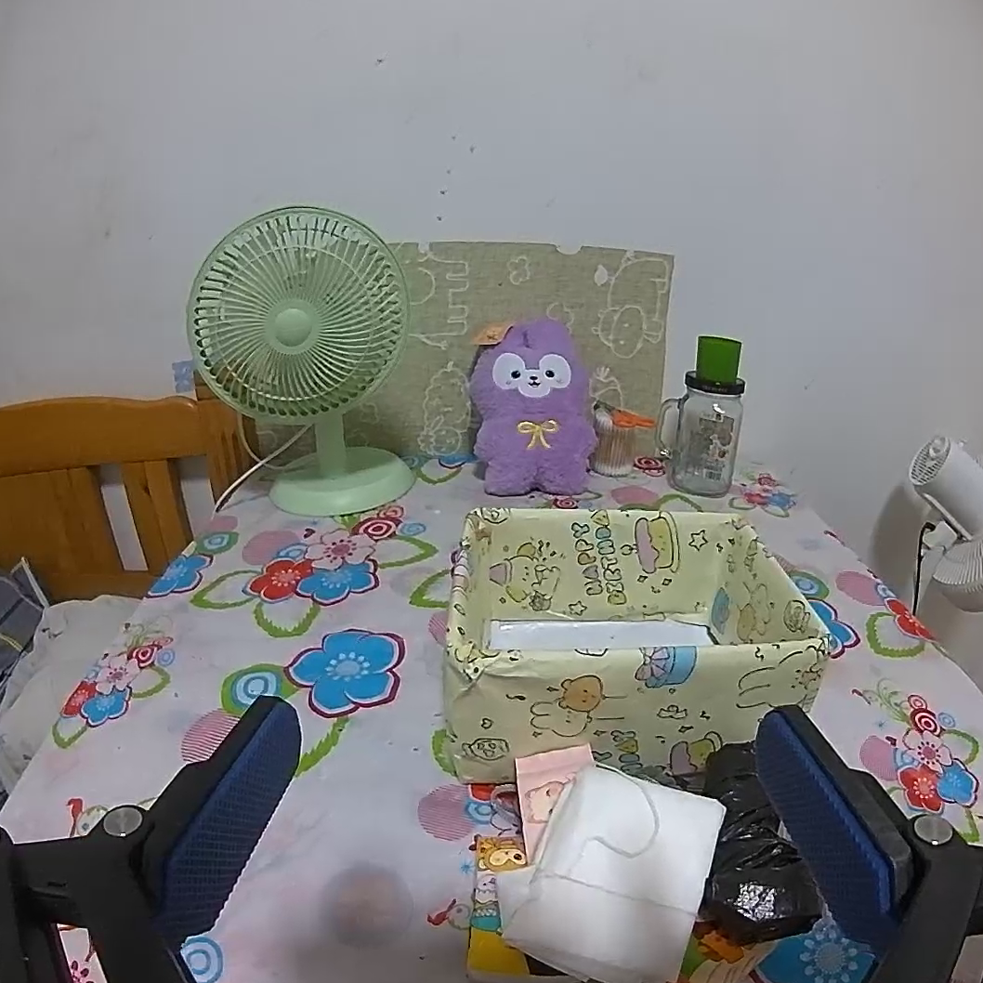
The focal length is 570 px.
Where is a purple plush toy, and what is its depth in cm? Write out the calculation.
Pixel: (535, 412)
Edges: (479, 414), (590, 403)
Span in the image = sqrt((590 - 479)^2 + (414 - 403)^2) = 112 px
Real span: about 12.9 cm
Distance = focal length * real span / span in the image = 570 * 12.9 / 112 = 65.7 cm
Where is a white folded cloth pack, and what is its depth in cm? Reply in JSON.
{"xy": [614, 886], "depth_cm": 18.7}
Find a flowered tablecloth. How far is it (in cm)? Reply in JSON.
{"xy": [335, 635], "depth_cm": 41.0}
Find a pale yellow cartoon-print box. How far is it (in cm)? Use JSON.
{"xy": [642, 691], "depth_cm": 25.8}
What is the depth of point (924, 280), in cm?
67.2
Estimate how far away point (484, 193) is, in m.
0.608
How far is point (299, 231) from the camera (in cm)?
42.6
